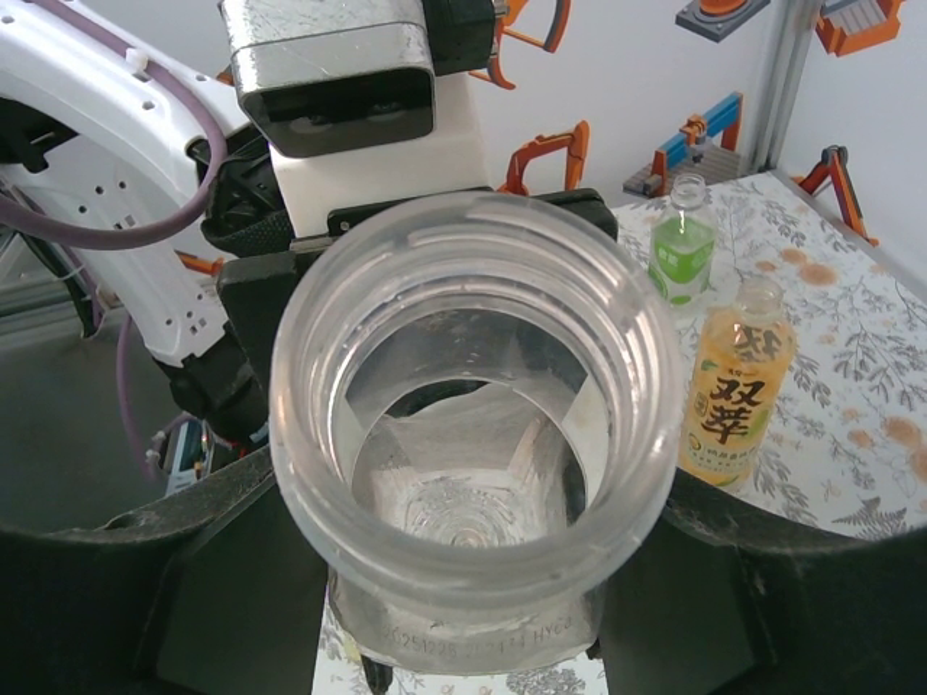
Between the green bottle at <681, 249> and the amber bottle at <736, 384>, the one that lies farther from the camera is the green bottle.
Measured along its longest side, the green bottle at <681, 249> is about 14.2 centimetres.
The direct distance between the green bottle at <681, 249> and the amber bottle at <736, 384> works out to 23.0 centimetres.
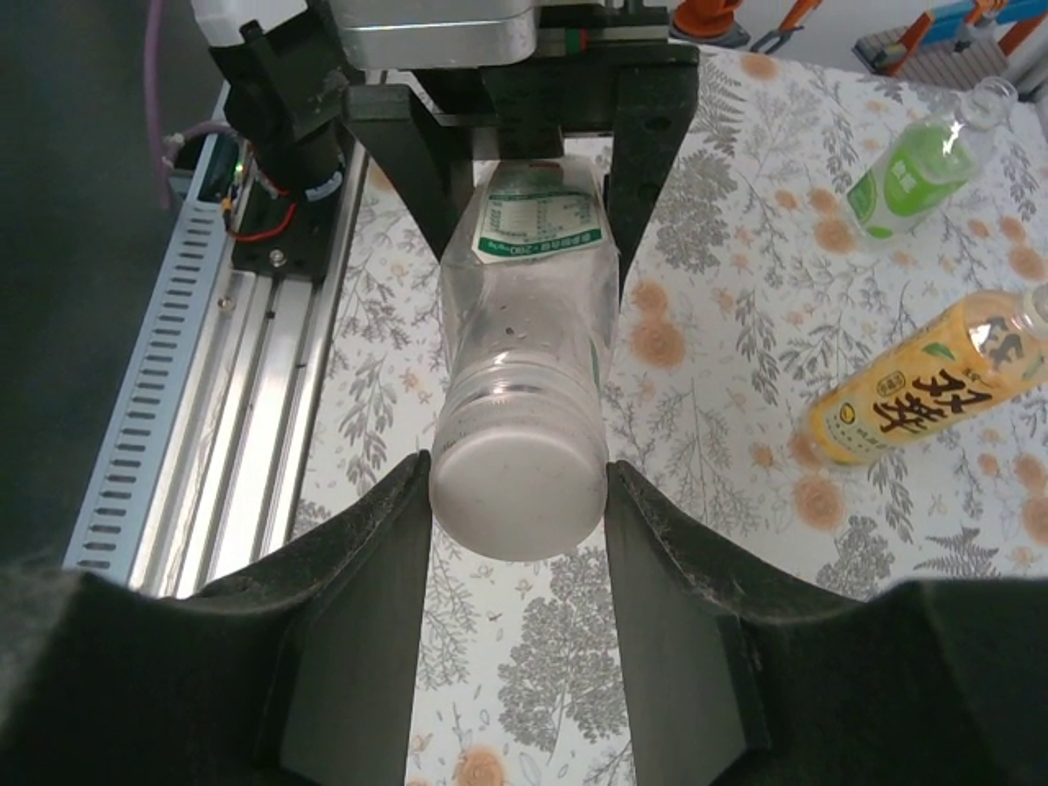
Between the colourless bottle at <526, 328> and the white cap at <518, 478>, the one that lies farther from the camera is the colourless bottle.
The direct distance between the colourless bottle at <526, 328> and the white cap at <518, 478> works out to 4.6 centimetres.
